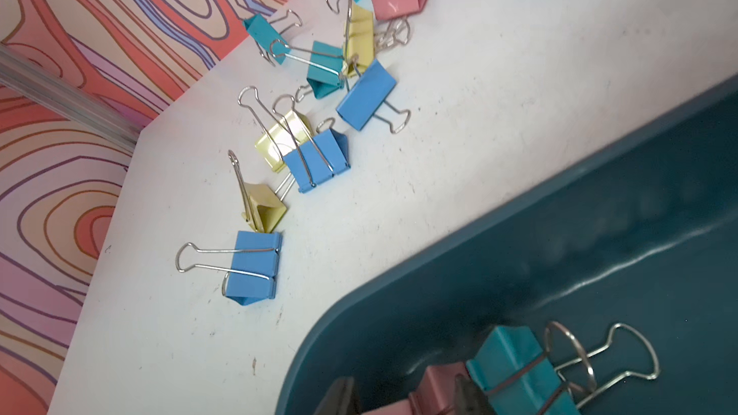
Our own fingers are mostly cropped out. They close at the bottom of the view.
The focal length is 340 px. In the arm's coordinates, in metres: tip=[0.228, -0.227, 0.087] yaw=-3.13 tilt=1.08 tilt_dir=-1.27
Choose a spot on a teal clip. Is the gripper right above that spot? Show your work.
Teal clip: pixel (534, 404)
Where the gripper would land: (484, 410)
Gap right in the picture ≈ 0.026 m
Gap up in the picture ≈ 0.001 m
Picture right, in the arm's axes = (cos(yaw), sin(yaw)) = (cos(-3.13), sin(-3.13)) = (-1.000, -0.012)
Picture up, in the arm's axes = (-sin(yaw), cos(yaw)) = (0.012, -1.000)
Move = gap right × picture right + gap up × picture up = 0.026 × (-1.000, -0.012) + 0.001 × (0.012, -1.000) = (-0.026, -0.001) m
Goal = tip + move = (0.228, -0.227) + (-0.026, -0.001) = (0.202, -0.228) m
Distance to move = √((-0.026)² + (-0.001)²) = 0.026 m
Lined up (within 0.02 m)? 0.026 ≥ 0.02, so no
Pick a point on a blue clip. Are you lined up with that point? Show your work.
Blue clip: pixel (253, 264)
Where the gripper would land: (484, 410)
Gap right in the picture ≈ -0.166 m
Gap up in the picture ≈ 0.096 m
Picture right, in the arm's axes = (cos(yaw), sin(yaw)) = (cos(-3.13), sin(-3.13)) = (-1.000, -0.012)
Picture up, in the arm's axes = (-sin(yaw), cos(yaw)) = (0.012, -1.000)
Move = gap right × picture right + gap up × picture up = -0.166 × (-1.000, -0.012) + 0.096 × (0.012, -1.000) = (0.167, -0.094) m
Goal = tip + move = (0.228, -0.227) + (0.167, -0.094) = (0.395, -0.321) m
Distance to move = √(0.167² + (-0.094)²) = 0.192 m
Lined up (within 0.02 m)? 0.192 ≥ 0.02, so no
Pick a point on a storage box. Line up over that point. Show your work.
Storage box: pixel (597, 205)
Where the gripper would land: (484, 410)
Gap right in the picture ≈ 0.064 m
Gap up in the picture ≈ 0.056 m
Picture right, in the arm's axes = (cos(yaw), sin(yaw)) = (cos(-3.13), sin(-3.13)) = (-1.000, -0.012)
Picture up, in the arm's axes = (-sin(yaw), cos(yaw)) = (0.012, -1.000)
Move = gap right × picture right + gap up × picture up = 0.064 × (-1.000, -0.012) + 0.056 × (0.012, -1.000) = (-0.063, -0.057) m
Goal = tip + move = (0.228, -0.227) + (-0.063, -0.057) = (0.165, -0.284) m
Distance to move = √((-0.063)² + (-0.057)²) = 0.085 m
Lined up before the move (within 0.02 m)? 0.085 ≥ 0.02, so no
